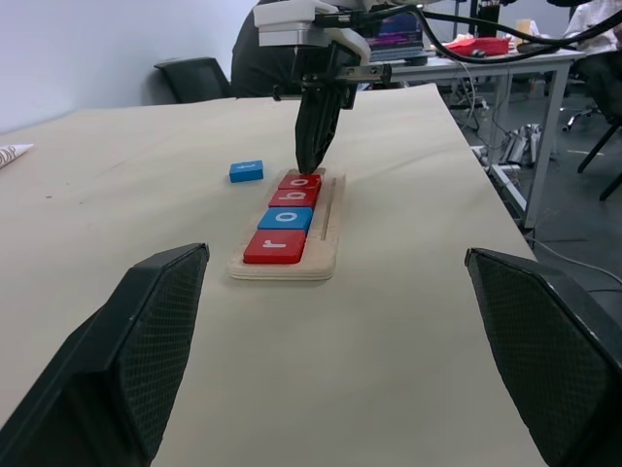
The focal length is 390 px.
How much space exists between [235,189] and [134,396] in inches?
12.25

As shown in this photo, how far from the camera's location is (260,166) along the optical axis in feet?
1.212

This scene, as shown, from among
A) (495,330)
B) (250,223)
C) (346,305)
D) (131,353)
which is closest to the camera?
(131,353)

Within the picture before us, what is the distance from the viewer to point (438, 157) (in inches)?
15.18

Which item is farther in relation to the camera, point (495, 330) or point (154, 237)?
point (154, 237)

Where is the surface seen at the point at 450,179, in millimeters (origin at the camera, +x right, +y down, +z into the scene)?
(122, -50, 335)

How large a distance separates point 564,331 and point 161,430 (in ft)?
0.247

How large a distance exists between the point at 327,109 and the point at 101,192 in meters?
0.250

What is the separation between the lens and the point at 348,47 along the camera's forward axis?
288 millimetres

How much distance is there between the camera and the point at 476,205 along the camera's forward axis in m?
0.289

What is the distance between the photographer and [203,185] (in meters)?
0.382

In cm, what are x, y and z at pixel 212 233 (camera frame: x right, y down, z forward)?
(-7.5, -0.2, 28.9)

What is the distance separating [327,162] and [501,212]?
0.178 m

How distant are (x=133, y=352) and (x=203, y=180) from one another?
349 millimetres

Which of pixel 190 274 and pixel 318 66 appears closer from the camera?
pixel 190 274

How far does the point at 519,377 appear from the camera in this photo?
3.06 inches

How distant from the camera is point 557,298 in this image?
6.8 cm

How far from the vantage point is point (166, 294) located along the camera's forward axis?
0.241ft

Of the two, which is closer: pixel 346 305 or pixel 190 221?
pixel 346 305

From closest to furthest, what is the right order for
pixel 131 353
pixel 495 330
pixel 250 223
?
1. pixel 131 353
2. pixel 495 330
3. pixel 250 223

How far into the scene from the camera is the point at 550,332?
0.068 meters

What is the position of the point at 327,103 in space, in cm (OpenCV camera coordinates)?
(1.3, -11.0, 31.7)

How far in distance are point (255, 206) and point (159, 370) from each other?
10.21 inches
